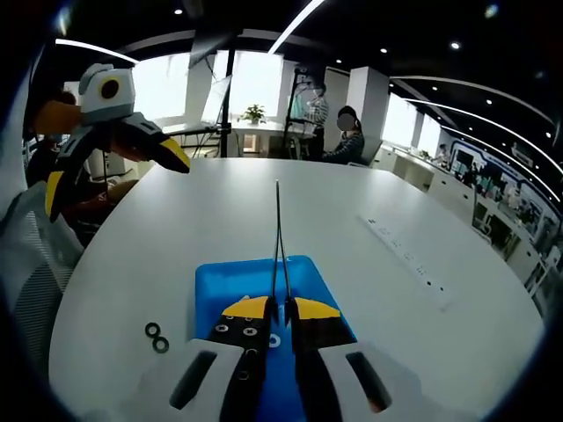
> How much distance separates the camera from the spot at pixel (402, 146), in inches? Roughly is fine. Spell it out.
one hundred seventy inches
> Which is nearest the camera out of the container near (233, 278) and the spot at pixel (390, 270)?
the container near (233, 278)
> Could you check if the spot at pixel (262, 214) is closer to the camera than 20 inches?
yep
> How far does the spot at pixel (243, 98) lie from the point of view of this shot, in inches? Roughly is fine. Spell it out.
one hundred thirty-five inches
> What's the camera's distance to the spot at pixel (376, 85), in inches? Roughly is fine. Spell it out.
one hundred twenty-one inches
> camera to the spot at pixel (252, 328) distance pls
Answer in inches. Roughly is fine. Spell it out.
three inches
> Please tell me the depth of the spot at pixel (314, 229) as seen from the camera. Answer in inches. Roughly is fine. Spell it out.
fourteen inches
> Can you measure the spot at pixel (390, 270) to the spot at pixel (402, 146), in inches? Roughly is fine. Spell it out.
two hundred twenty-one inches
